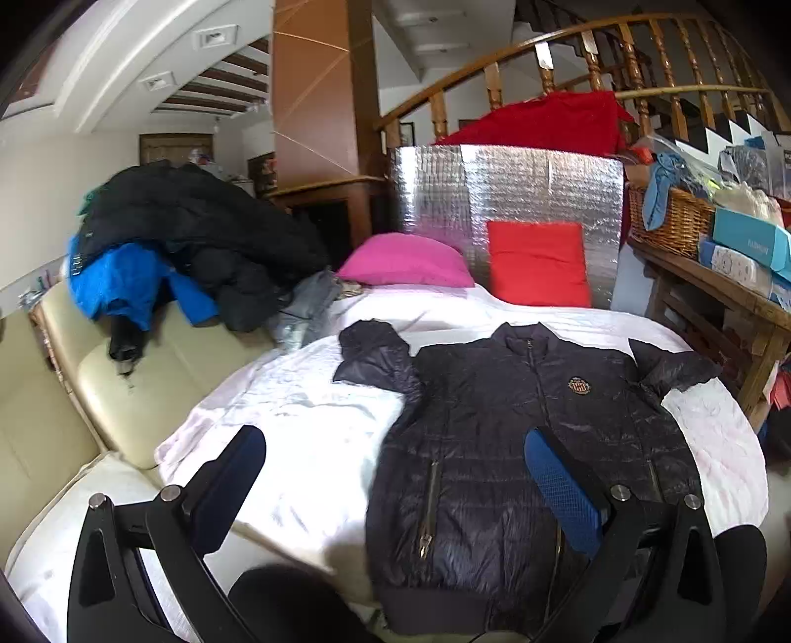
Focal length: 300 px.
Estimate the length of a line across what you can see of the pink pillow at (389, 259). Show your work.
Real span: about 37.4 cm
Edge pixels: (347, 258), (465, 261)
Span in the image = sqrt((465 - 347)^2 + (261 - 258)^2) = 118 px
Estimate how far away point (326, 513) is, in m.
0.35
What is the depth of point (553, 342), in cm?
65.2
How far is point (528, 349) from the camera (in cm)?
62.6
